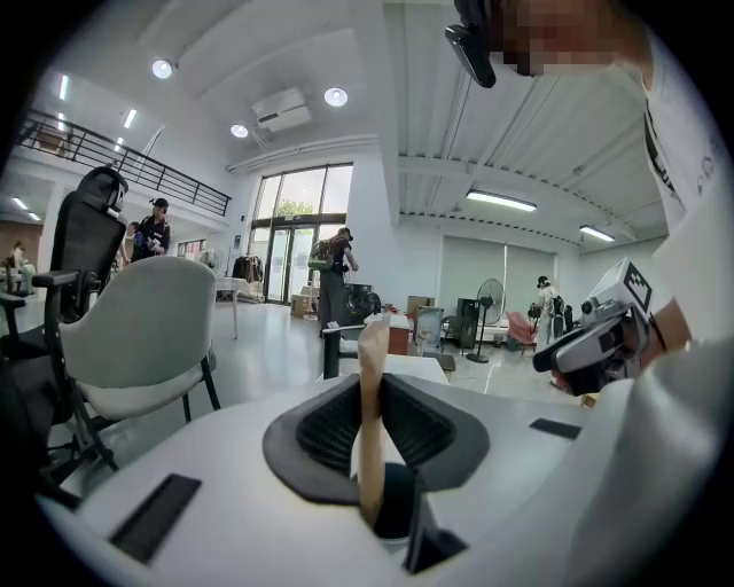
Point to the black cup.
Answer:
[398,503]

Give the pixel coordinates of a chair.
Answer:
(145, 333)

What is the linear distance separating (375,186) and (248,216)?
13.056 feet

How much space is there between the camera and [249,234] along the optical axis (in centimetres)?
470.0

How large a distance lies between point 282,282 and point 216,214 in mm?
3245

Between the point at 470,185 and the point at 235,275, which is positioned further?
the point at 235,275

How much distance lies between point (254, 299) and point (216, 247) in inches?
99.67

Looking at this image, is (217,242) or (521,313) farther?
(217,242)

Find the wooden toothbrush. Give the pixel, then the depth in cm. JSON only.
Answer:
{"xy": [371, 377], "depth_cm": 8.7}

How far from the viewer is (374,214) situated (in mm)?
3956

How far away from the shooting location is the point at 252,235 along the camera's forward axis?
4.788 metres

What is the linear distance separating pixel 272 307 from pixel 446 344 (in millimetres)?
4260

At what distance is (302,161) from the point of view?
4271 millimetres

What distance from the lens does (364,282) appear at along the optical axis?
3.947 metres

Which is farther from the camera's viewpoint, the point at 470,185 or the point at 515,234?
the point at 515,234

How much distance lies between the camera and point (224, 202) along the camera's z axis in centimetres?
442.9

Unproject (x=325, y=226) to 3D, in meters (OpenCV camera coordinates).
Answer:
(-1.134, -1.765, 4.432)

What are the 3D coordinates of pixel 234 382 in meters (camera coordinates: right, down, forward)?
(-1.015, 0.694, 1.048)

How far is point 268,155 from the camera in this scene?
395.7 centimetres

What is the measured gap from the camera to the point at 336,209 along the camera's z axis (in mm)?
4348
